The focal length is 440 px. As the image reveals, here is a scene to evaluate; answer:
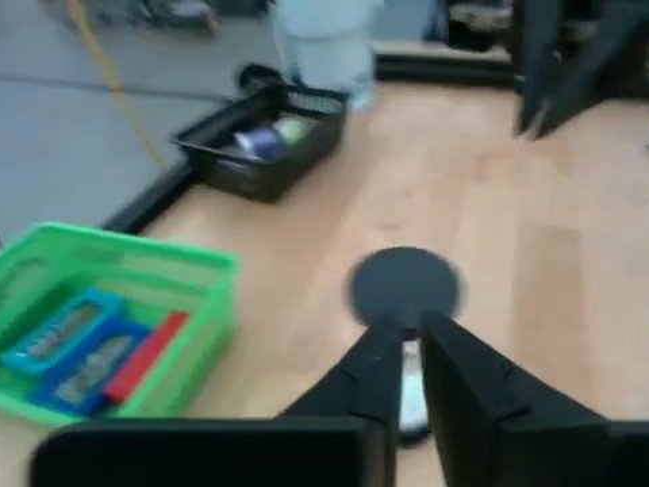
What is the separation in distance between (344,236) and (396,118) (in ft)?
0.74

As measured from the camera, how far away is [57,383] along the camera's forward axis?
25.6cm

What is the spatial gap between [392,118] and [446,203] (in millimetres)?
181

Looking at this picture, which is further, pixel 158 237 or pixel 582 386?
pixel 158 237

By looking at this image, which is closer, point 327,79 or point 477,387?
point 477,387

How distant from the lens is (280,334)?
28.4 centimetres

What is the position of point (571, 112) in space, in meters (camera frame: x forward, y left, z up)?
(0.224, -0.133, 0.070)

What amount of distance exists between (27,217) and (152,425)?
7.336 ft

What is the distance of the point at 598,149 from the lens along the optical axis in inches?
16.69

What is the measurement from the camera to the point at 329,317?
0.29 metres

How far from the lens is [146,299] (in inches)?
11.85

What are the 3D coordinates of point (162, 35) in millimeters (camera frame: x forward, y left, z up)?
(3769, 1330, 1722)

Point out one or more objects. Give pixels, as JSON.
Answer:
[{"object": "roll", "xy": [403, 287]}]

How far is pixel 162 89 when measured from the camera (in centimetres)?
291.5

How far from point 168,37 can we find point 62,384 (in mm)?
4066

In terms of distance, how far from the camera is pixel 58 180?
213.8 centimetres

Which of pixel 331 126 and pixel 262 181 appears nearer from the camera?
pixel 262 181

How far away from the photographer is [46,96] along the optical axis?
296.7 centimetres
